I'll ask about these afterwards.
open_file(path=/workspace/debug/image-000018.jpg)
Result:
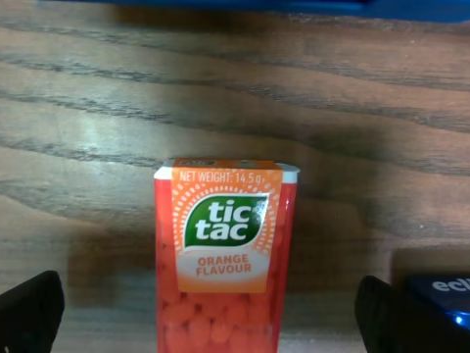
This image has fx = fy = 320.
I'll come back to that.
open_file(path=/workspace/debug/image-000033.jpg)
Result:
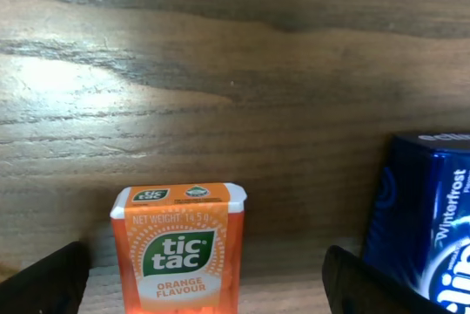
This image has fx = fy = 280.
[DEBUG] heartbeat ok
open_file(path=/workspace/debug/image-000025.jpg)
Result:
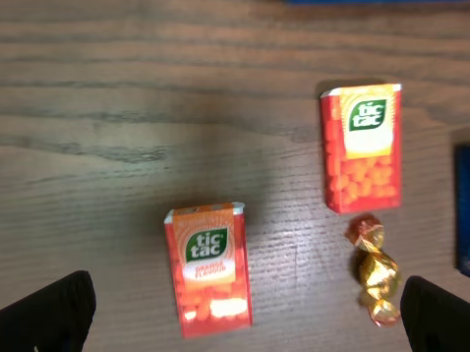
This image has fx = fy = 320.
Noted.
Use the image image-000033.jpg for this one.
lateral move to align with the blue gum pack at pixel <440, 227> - Right by 6.8 cm
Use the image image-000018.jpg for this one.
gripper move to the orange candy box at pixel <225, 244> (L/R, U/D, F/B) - Right by 0.6 cm; up by 2.0 cm; back by 0.0 cm
